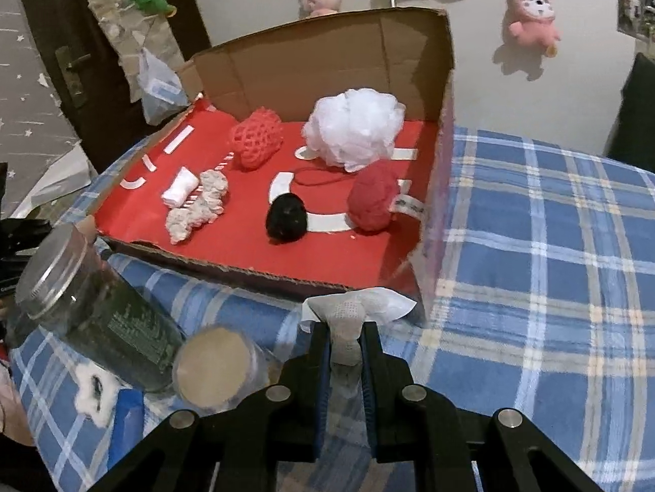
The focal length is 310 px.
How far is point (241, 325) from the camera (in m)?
0.20
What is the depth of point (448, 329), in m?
0.18
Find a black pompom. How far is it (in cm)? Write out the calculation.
Position in the image: (287, 220)
Edge pixels: (286, 193), (286, 241)
Span in the image = 241 - 193 = 48 px
Actual span ≈ 3.9 cm
Depth = focal length × actual span / span in the image = 310 × 3.9 / 48 = 25.2 cm
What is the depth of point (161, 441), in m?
0.06
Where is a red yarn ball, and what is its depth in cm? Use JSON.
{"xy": [374, 191], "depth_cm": 22.1}
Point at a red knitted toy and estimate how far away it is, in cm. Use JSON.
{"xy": [256, 138], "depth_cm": 30.6}
